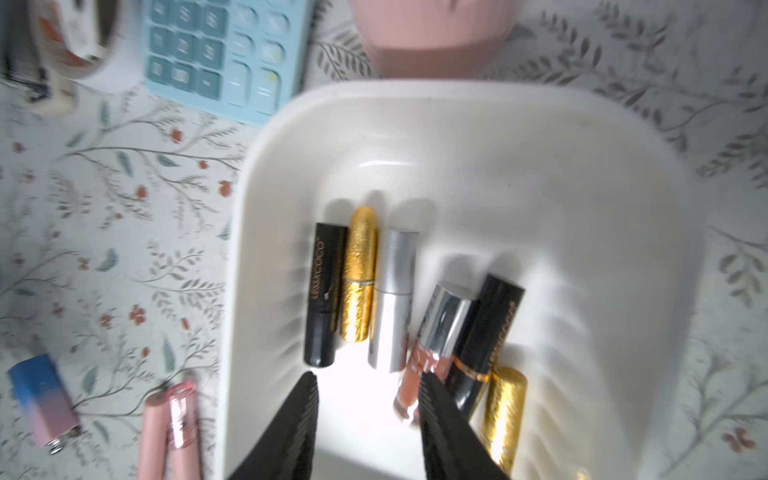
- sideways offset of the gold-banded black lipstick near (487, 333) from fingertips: 6 centimetres to the right.
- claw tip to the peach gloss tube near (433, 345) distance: 6 centimetres.
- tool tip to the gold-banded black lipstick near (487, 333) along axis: 4 centimetres.
